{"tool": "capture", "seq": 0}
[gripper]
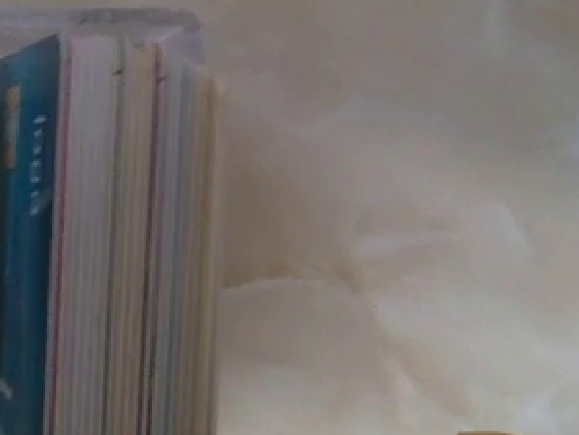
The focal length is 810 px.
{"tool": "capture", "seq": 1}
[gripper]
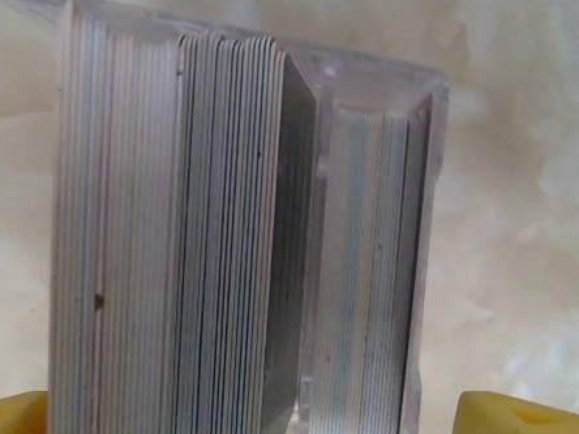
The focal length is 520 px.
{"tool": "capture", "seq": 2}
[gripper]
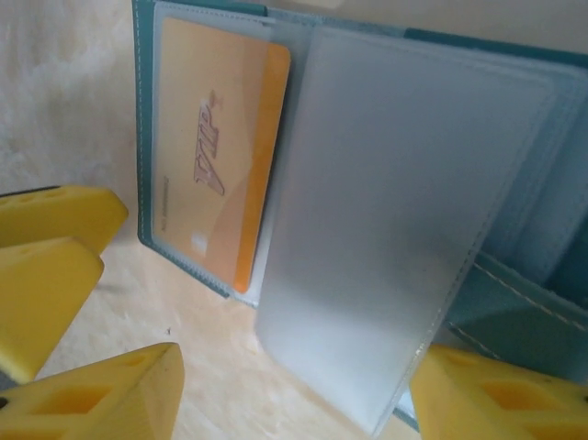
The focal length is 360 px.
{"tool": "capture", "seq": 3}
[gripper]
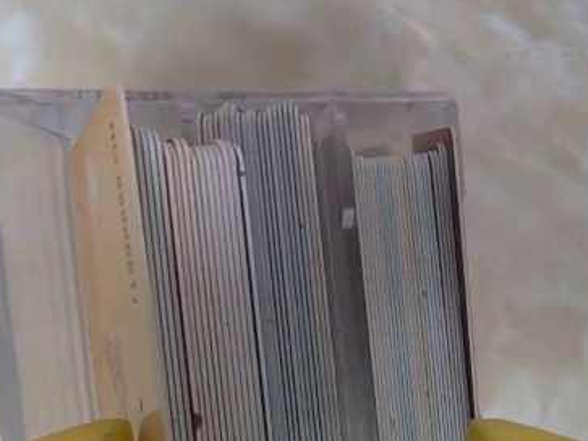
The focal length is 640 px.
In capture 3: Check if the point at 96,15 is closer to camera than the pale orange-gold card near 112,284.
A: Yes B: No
B
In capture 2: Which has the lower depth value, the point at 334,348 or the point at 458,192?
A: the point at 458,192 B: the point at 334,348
A
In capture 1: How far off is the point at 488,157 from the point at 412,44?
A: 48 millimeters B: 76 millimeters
A
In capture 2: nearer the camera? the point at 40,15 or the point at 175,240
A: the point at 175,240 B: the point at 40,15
A
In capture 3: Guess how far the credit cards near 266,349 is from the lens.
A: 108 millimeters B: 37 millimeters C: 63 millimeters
A
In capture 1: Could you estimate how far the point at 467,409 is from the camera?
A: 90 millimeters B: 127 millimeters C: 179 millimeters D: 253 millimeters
A
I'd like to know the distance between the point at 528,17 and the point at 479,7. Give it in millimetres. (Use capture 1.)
21 millimeters.
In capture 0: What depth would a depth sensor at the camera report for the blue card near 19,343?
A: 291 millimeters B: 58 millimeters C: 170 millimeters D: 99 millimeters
D
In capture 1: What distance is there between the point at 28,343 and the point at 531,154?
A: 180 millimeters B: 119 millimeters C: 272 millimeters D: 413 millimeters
A
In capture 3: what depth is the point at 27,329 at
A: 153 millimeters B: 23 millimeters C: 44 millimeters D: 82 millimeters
A
